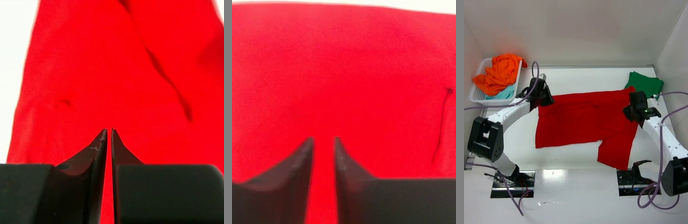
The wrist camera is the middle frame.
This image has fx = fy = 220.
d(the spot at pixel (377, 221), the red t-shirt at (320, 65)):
230 millimetres
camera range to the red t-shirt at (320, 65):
248 millimetres
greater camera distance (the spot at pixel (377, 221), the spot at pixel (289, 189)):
the spot at pixel (289, 189)
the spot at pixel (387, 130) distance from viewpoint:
306 millimetres
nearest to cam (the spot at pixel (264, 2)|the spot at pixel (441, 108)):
the spot at pixel (264, 2)
